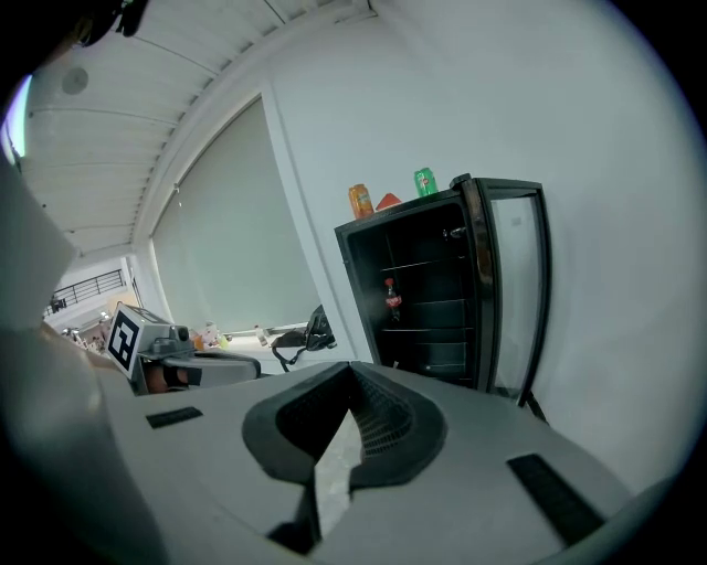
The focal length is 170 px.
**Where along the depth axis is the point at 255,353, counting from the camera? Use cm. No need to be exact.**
133

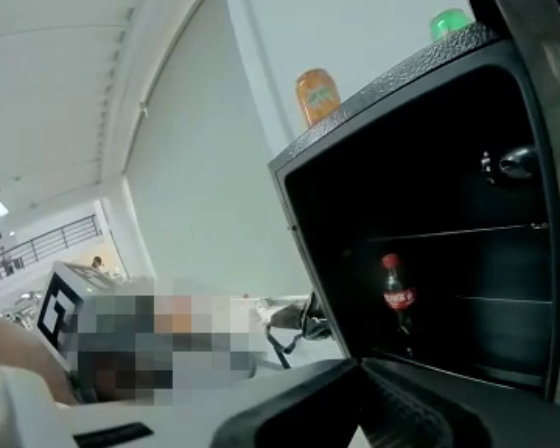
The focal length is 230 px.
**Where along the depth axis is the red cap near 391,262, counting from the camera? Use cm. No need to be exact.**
38

